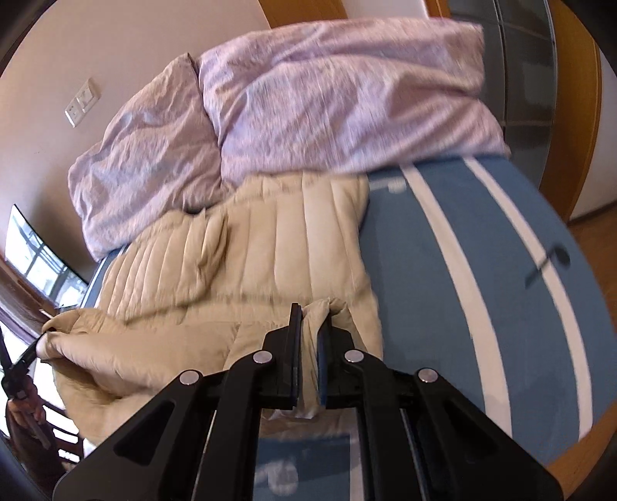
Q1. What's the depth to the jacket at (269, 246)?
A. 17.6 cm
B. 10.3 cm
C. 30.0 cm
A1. C

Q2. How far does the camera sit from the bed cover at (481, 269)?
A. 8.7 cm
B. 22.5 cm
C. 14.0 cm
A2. B

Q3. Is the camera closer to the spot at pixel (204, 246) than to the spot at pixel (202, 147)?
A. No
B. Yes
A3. B

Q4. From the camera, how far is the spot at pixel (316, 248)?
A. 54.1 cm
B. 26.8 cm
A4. B

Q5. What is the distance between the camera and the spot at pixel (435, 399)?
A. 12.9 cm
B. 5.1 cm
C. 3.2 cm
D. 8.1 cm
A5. B

